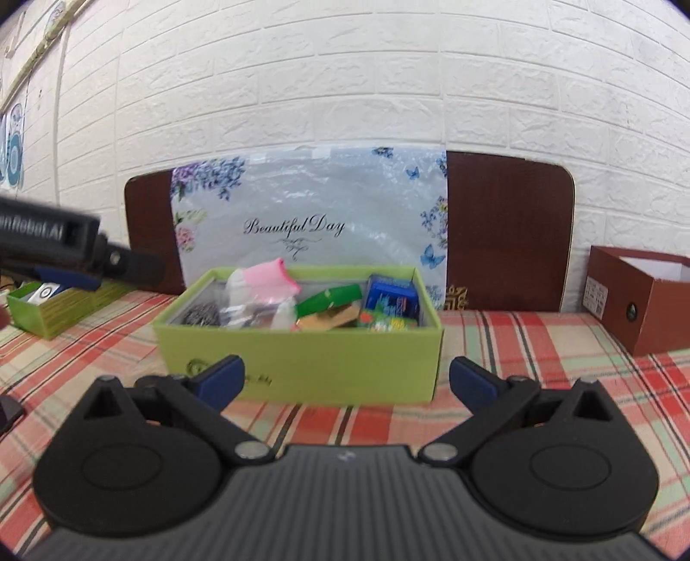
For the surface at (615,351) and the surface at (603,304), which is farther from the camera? The surface at (603,304)
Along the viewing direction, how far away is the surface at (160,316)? 0.285 meters
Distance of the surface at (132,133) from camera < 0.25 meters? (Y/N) N
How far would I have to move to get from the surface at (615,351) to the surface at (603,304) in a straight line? 0.090 meters
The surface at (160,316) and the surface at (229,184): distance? 0.286 meters
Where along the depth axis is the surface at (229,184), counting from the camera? 0.493 meters
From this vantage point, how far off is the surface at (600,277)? 0.383 meters
